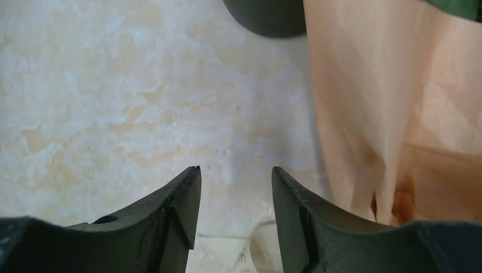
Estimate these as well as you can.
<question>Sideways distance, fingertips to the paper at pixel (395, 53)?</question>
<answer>64 millimeters right</answer>
